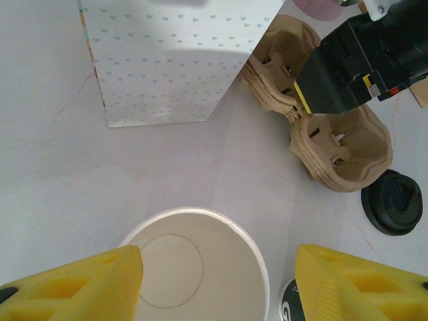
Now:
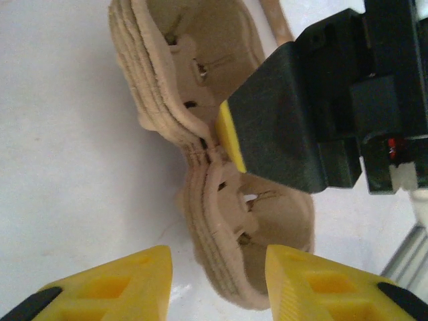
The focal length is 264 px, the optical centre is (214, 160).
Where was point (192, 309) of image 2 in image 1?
[341, 224]
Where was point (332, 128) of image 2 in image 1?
moved
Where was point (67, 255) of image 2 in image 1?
[274, 171]
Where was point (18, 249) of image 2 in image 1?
[254, 163]
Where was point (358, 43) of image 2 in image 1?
moved
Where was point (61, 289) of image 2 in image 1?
on the gripper
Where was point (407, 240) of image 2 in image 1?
out of view
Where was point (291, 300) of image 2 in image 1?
on the gripper
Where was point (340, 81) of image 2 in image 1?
moved
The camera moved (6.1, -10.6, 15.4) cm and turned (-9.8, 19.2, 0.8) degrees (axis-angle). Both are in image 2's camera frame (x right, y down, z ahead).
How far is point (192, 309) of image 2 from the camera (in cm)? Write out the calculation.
In image 1: (341, 224)
Lens distortion: small
Corrected for the turn = (341, 224) rotated by (9.8, -19.2, -0.8) degrees = (243, 173)
Shift in y = 173 - 309 = -136 px
Pixels from centre = 173 - 160 = 13 px
Depth = (focal length * move down - pixels from centre * move ahead) / shift = (264 * (-10.6) - 13 * 15.4) / (-136) = (-2798.4 - 200.2) / (-136) = -2998.6 / (-136) = 22.0 cm
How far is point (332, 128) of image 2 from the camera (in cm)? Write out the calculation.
In image 1: it moved, so can't triangulate
Depth: about 9.7 cm
